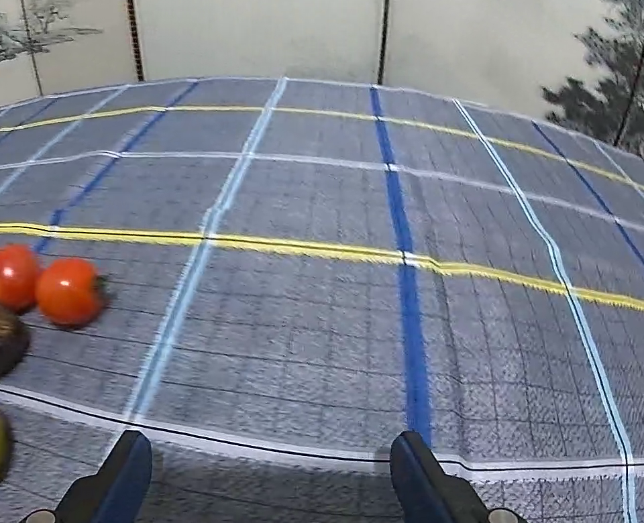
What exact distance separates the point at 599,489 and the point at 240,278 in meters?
0.186

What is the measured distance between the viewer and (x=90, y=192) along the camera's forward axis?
0.250m

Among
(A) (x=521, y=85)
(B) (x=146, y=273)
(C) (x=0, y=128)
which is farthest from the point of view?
(A) (x=521, y=85)

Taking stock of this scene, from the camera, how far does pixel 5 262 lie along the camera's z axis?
0.506 feet

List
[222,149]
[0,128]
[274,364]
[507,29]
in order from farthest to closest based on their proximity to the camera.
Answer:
[507,29] → [0,128] → [222,149] → [274,364]

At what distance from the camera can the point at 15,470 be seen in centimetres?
10.5

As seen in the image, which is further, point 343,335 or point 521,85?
point 521,85

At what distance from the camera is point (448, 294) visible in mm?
195

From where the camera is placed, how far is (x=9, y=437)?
0.375 feet

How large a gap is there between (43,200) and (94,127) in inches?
5.51

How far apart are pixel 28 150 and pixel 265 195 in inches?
10.50

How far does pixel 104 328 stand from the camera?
16.2 centimetres

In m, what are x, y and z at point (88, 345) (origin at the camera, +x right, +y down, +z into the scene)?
(-0.099, 0.034, 0.153)

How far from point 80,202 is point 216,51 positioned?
631 mm

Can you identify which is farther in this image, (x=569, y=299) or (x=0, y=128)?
(x=0, y=128)

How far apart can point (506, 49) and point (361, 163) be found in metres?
0.577

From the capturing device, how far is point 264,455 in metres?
0.126

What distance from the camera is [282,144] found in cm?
31.2

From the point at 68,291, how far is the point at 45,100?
482 millimetres

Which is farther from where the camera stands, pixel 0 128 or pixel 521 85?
pixel 521 85

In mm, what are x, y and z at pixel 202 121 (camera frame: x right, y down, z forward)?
(-104, -131, 350)

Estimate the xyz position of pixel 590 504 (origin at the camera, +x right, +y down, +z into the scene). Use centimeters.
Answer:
(10.9, 8.6, 11.4)

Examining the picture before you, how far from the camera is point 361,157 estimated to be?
0.303 meters
